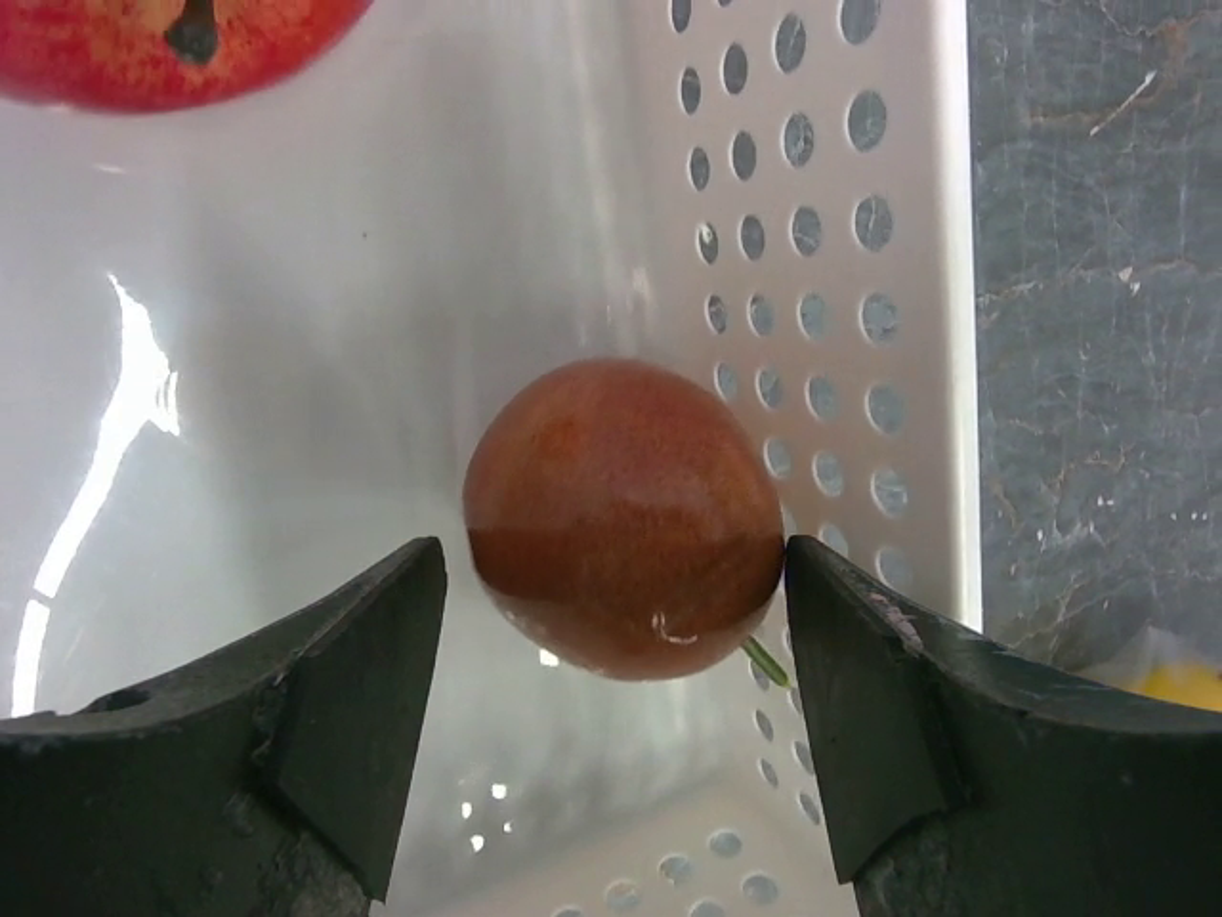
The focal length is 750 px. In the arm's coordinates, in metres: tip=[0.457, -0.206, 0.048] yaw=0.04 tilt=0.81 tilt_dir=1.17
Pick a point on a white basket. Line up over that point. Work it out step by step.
White basket: pixel (291, 287)
Where the gripper would land: (610, 553)
Offset right in the image: about -0.055 m
Offset up in the image: about 0.053 m
Image right, in the arm's axes = (cos(yaw), sin(yaw)) = (cos(0.04), sin(0.04)) = (0.999, 0.040)
Image up, in the arm's axes = (-sin(yaw), cos(yaw)) = (-0.040, 0.999)
Move = offset right * image right + offset up * image up = -0.055 * (0.999, 0.040) + 0.053 * (-0.040, 0.999) = (-0.057, 0.051) m
Target = tip + move = (0.457, -0.206) + (-0.057, 0.051) = (0.400, -0.155) m
Length of the move = sqrt((-0.057)^2 + 0.051^2) = 0.076 m
Lined up before moving (within 0.02 m)? 0.076 >= 0.02, so no
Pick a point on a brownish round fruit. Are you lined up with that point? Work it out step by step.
Brownish round fruit: pixel (621, 507)
Where the gripper would land: (610, 553)
Offset right in the image: about -0.007 m
Offset up in the image: about 0.015 m
Image right, in the arm's axes = (cos(yaw), sin(yaw)) = (cos(0.04), sin(0.04)) = (0.999, 0.040)
Image up, in the arm's axes = (-sin(yaw), cos(yaw)) = (-0.040, 0.999)
Move = offset right * image right + offset up * image up = -0.007 * (0.999, 0.040) + 0.015 * (-0.040, 0.999) = (-0.008, 0.015) m
Target = tip + move = (0.457, -0.206) + (-0.008, 0.015) = (0.449, -0.191) m
Length of the move = sqrt((-0.008)^2 + 0.015^2) = 0.017 m
Lined up (within 0.02 m)? 0.017 < 0.02, so yes
